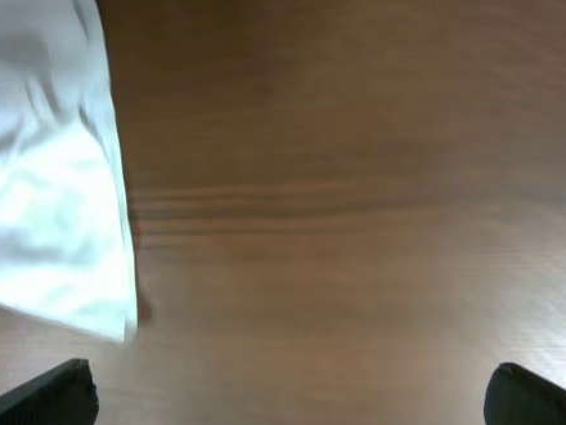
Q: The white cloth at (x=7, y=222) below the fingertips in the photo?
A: no
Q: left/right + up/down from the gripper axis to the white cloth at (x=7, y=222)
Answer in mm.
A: left: 196 and down: 43
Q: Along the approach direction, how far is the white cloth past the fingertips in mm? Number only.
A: 187
